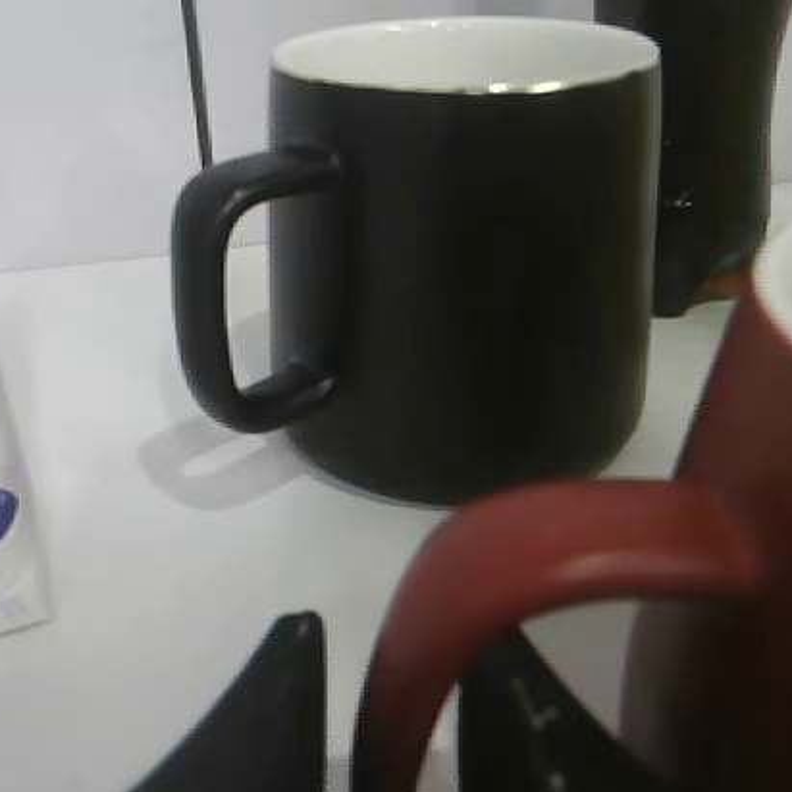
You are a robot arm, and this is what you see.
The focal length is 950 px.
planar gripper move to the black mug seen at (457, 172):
right by 13 mm / up by 57 mm
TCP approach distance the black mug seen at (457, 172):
78 mm
